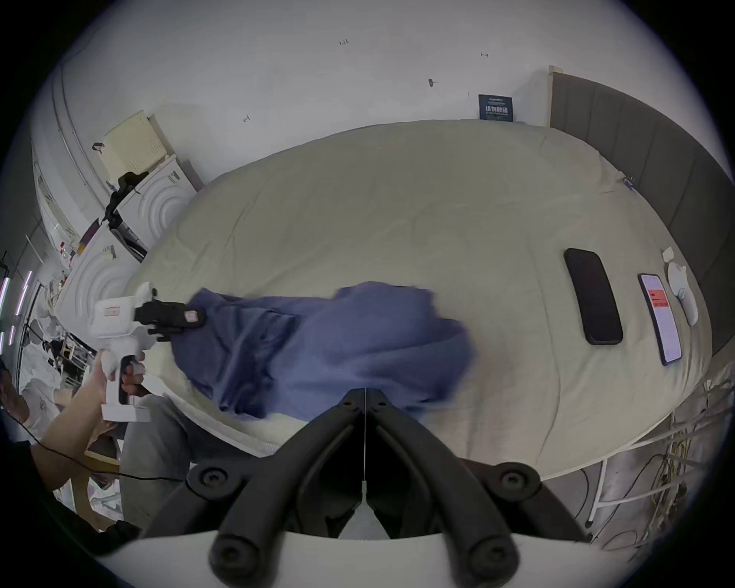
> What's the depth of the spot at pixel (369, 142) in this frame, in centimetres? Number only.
64.9
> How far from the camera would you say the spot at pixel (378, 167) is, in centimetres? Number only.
48.2
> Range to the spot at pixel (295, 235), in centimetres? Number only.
38.9
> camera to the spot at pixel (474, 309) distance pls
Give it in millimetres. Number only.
232
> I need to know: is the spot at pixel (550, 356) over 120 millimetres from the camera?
Yes
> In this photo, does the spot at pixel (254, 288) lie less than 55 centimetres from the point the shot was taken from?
Yes
